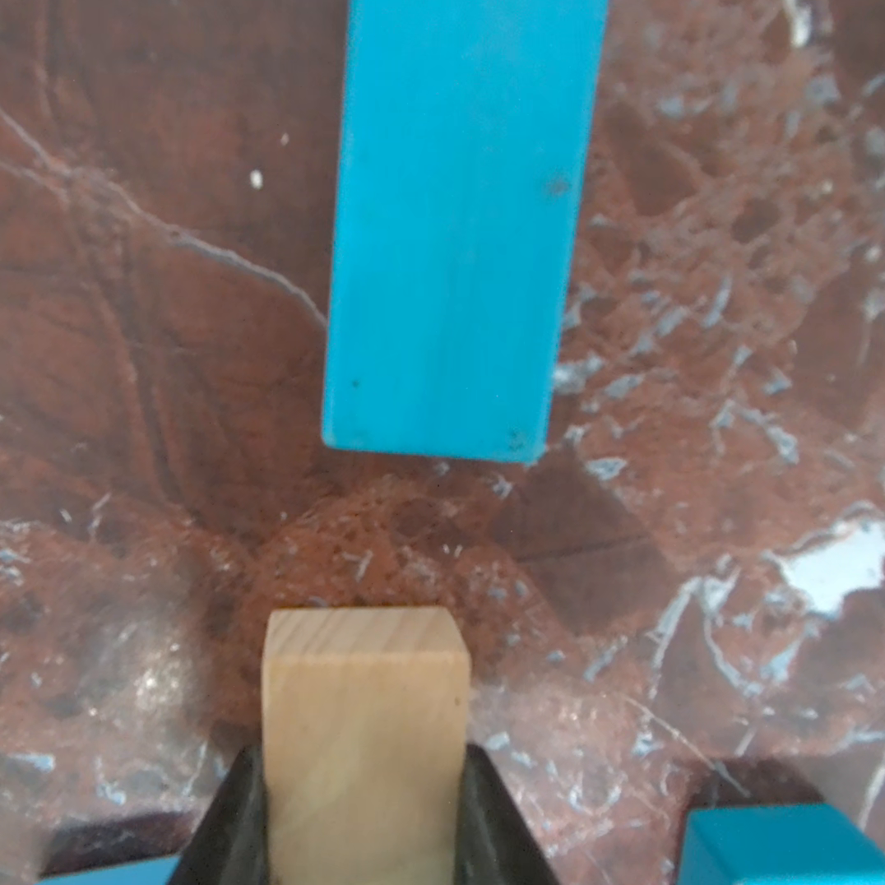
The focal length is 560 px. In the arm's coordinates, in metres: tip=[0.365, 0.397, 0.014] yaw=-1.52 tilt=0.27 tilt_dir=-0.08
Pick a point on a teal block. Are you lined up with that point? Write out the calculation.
Teal block: at (459, 210)
Going straight down, the gripper lands at: (364, 764)
Error right in the picture: about 0.010 m
Error up in the picture: about 0.082 m
Picture right, in the arm's axes = (cos(yaw), sin(yaw)) = (cos(-1.52), sin(-1.52)) = (0.051, -0.999)
Picture up, in the arm's axes = (-sin(yaw), cos(yaw)) = (0.999, 0.051)
Move = error right * picture right + error up * picture up = 0.010 * (0.051, -0.999) + 0.082 * (0.999, 0.051) = (0.082, -0.006) m
Target = tip + move = (0.365, 0.397) + (0.082, -0.006) = (0.447, 0.391) m
Distance to move = sqrt(0.082^2 + (-0.006)^2) = 0.082 m
Lined up (within 0.02 m)? 0.082 >= 0.02, so no
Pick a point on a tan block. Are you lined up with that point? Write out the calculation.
Tan block: at (366, 707)
Going straight down, the gripper lands at: (364, 764)
Error right in the picture: about 0.000 m
Error up in the picture: about 0.019 m
Picture right, in the arm's axes = (cos(yaw), sin(yaw)) = (cos(-1.52), sin(-1.52)) = (0.051, -0.999)
Picture up, in the arm's axes = (-sin(yaw), cos(yaw)) = (0.999, 0.051)
Move = error right * picture right + error up * picture up = 0.000 * (0.051, -0.999) + 0.019 * (0.999, 0.051) = (0.019, 0.001) m
Target = tip + move = (0.365, 0.397) + (0.019, 0.001) = (0.384, 0.398) m
Distance to move = sqrt(0.019^2 + 0.001^2) = 0.019 m
Lined up (within 0.02 m)? 0.019 < 0.02, so yes
